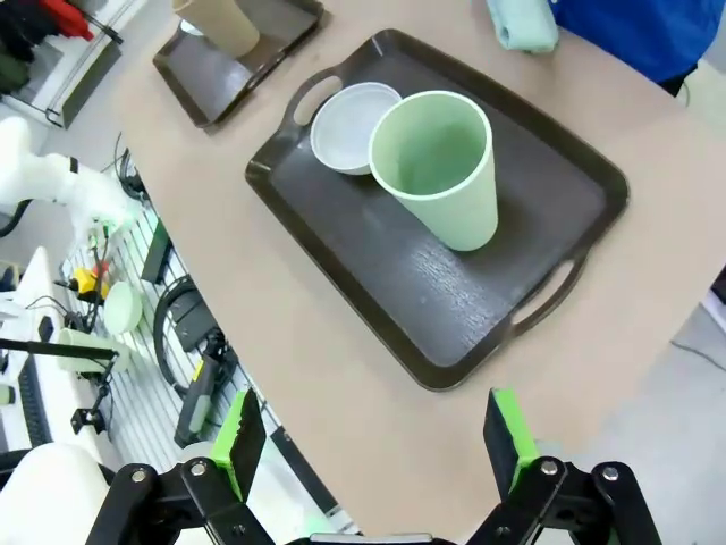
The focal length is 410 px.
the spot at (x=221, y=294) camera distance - 526 mm.
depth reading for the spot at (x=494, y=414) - 126 mm.
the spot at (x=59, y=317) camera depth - 869 mm.
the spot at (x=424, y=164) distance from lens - 347 mm.
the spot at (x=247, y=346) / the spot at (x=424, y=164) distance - 306 mm.
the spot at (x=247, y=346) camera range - 492 mm.
